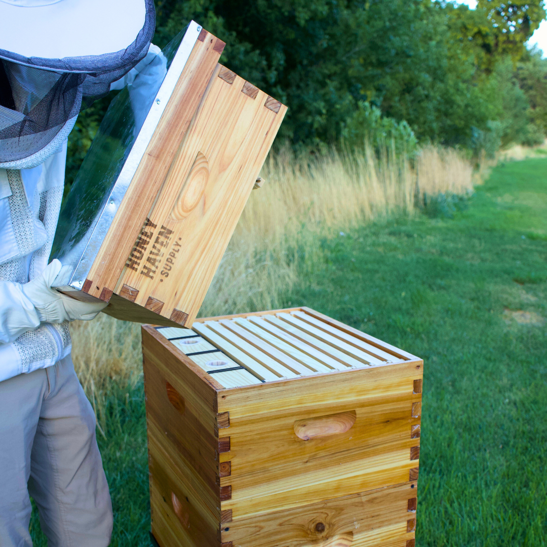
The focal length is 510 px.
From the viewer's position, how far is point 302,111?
9.73 meters

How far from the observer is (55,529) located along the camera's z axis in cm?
151

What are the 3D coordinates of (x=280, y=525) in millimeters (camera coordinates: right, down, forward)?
(19, 658, 1345)

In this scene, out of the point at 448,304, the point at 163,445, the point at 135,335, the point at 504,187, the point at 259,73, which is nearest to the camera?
the point at 163,445

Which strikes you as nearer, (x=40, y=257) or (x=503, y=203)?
(x=40, y=257)

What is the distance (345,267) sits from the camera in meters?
5.46

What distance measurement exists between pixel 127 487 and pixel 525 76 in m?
51.3

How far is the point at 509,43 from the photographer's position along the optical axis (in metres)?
32.0

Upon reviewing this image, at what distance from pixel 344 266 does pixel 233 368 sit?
13.8ft

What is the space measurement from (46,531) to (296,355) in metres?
0.92

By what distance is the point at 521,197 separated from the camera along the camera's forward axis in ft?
38.7

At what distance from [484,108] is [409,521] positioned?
57.7 feet

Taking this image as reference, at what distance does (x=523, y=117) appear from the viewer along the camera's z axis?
1316 inches

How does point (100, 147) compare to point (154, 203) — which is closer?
point (154, 203)

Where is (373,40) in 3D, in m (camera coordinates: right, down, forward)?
(2.00, -4.65, 10.27)

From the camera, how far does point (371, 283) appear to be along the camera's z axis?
4.98m

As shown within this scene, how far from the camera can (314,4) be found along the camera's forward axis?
805 cm

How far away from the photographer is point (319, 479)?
1369 millimetres

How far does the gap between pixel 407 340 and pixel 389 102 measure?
11425 mm

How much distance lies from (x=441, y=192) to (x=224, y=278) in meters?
6.04

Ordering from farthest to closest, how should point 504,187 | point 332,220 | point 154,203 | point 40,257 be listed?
point 504,187
point 332,220
point 40,257
point 154,203

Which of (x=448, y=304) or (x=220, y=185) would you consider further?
(x=448, y=304)

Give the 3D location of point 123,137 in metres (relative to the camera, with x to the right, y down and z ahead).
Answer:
(-0.37, -0.33, 1.26)
